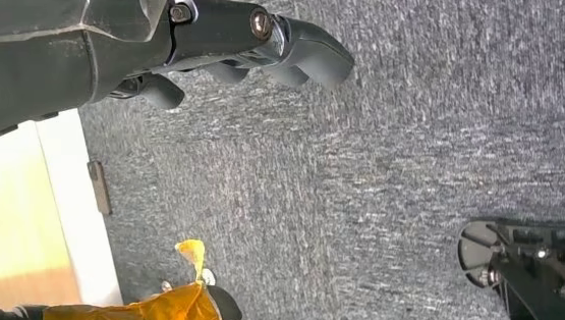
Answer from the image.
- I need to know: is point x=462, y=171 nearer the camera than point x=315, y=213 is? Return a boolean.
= True
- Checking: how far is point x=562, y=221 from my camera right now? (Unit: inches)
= 16.8
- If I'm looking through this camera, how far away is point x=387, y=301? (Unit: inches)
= 22.4
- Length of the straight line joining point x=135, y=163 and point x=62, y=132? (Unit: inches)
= 9.0
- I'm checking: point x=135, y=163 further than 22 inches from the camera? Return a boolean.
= True
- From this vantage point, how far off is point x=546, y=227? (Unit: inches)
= 16.5
